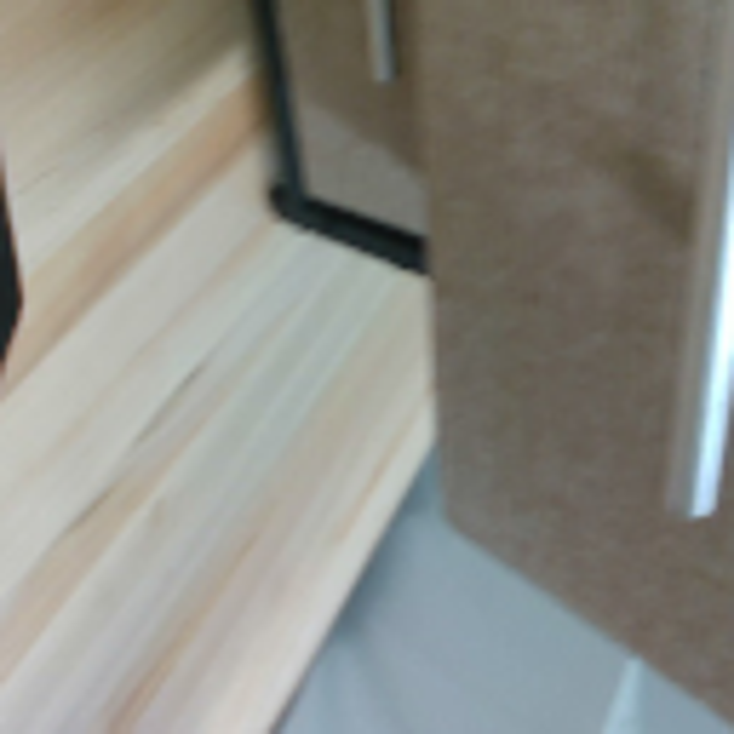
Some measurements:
- depth reading for the point at (123,312) (cm): 42.1
- depth at the point at (94,541) (cm): 43.4
- camera range to the point at (186,335) (cm): 46.3
- nearer to lens (the point at (48,708) / the point at (43,151)): point at (43,151)
- camera range to the point at (404,237) (cm): 45.2
- the point at (43,88) depth (cm): 35.8
- the point at (43,151) → the point at (186,335) length (cm): 12.9
